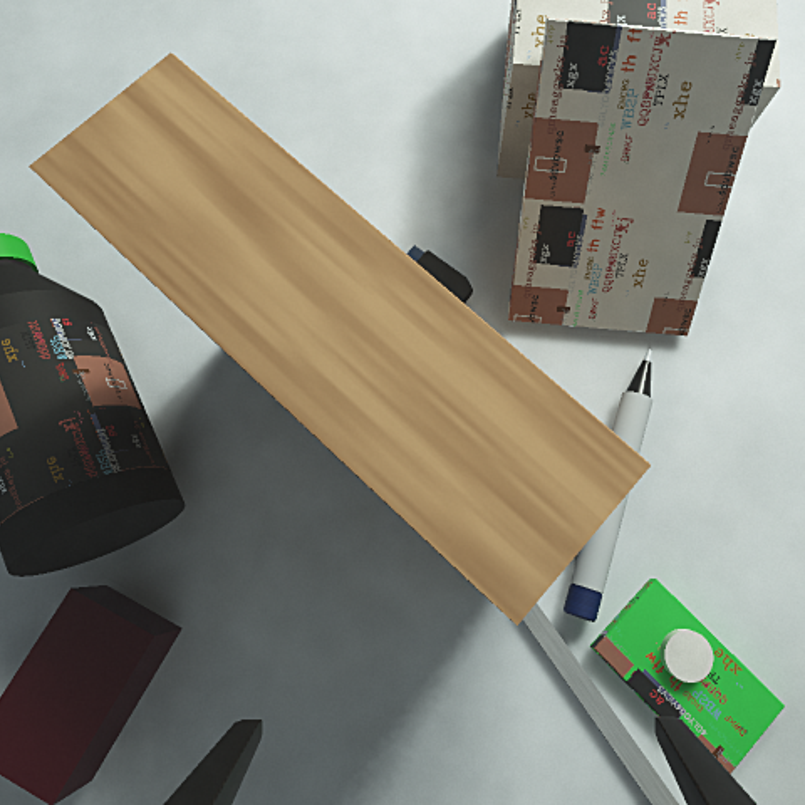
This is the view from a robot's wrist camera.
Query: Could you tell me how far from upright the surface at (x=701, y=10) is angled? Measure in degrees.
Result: 90
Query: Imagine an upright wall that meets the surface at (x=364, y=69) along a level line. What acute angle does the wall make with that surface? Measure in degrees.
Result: 90
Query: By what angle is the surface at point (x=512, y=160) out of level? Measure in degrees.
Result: 90
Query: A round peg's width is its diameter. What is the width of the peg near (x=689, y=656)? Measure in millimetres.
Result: 21
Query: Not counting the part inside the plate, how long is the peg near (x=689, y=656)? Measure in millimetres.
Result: 6
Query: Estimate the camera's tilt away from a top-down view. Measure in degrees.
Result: 14
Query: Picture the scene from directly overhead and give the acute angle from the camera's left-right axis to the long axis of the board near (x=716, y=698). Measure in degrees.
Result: 47
